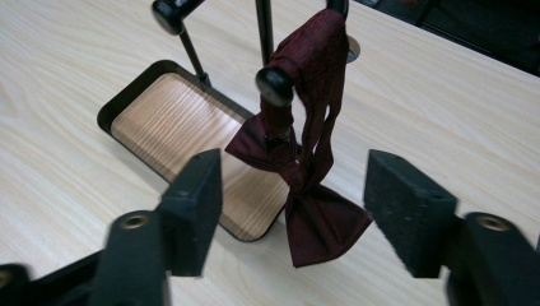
Is the stand at pixel x=274, y=87 more in the foreground than the desk at pixel x=77, y=128?
Yes.
12 centimetres: is pixel x=168, y=107 farther than that from the camera?
Yes.
Give me the depth of pixel x=417, y=160.
27.8 centimetres.
whats closer to the camera pixel x=106, y=70 or pixel x=512, y=196
Pixel x=512, y=196.
Depth reading at pixel x=452, y=190?
26.5 centimetres.
